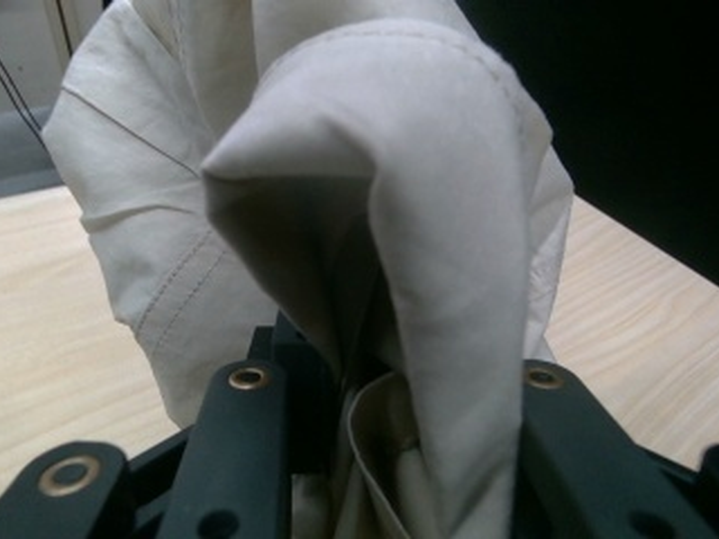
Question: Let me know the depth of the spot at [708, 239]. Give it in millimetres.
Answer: approximately 919 mm

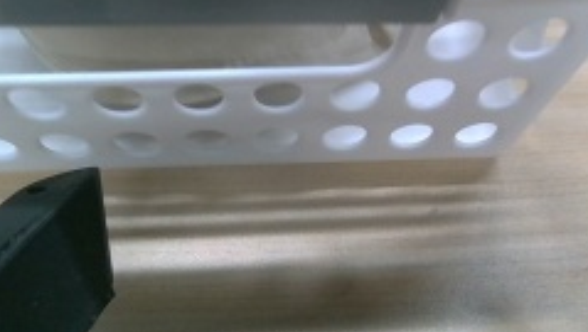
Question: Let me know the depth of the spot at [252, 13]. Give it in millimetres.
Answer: approximately 61 mm

